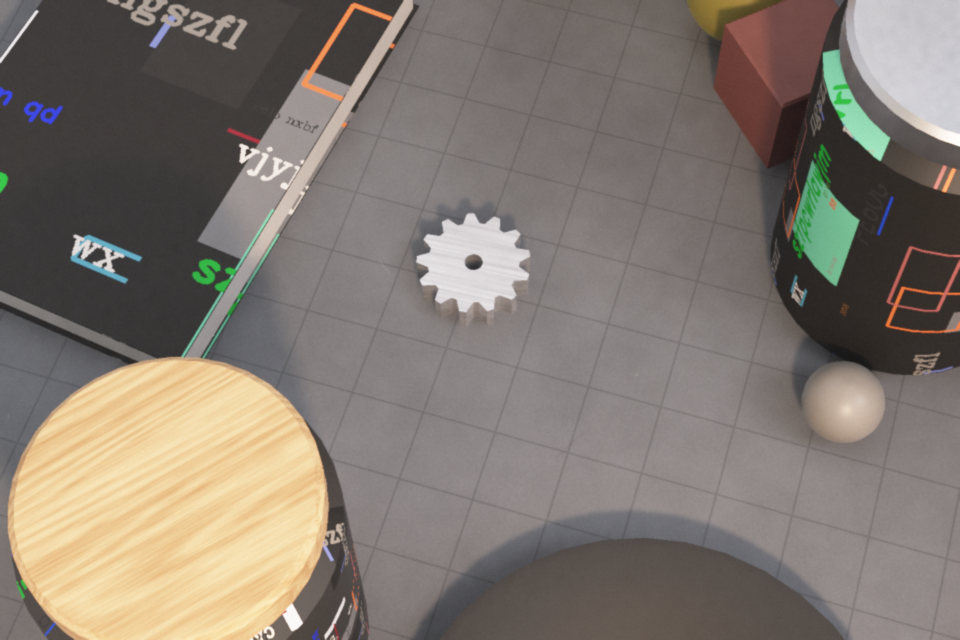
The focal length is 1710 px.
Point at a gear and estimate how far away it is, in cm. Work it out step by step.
Pixel: (473, 270)
Edge pixels: (417, 270), (529, 270)
Apparent size = 529 - 417 = 112 px
Actual size: about 4.0 cm
Distance = focal length * actual size / apparent size = 1710 * 4.0 / 112 = 61.1 cm
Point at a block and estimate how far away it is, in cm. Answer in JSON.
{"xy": [772, 72], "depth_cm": 60.3}
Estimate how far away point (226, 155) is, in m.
0.616
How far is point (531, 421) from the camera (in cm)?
58.5
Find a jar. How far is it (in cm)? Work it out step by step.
Pixel: (183, 513)
Edge pixels: (9, 498), (343, 498)
Apparent size = 343 - 9 = 334 px
Actual size: about 8.7 cm
Distance = focal length * actual size / apparent size = 1710 * 8.7 / 334 = 44.5 cm
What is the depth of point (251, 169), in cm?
61.3
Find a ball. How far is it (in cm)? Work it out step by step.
Pixel: (843, 402)
Edge pixels: (801, 402), (884, 402)
Apparent size = 884 - 801 = 83 px
Actual size: about 2.7 cm
Distance = focal length * actual size / apparent size = 1710 * 2.7 / 83 = 55.6 cm
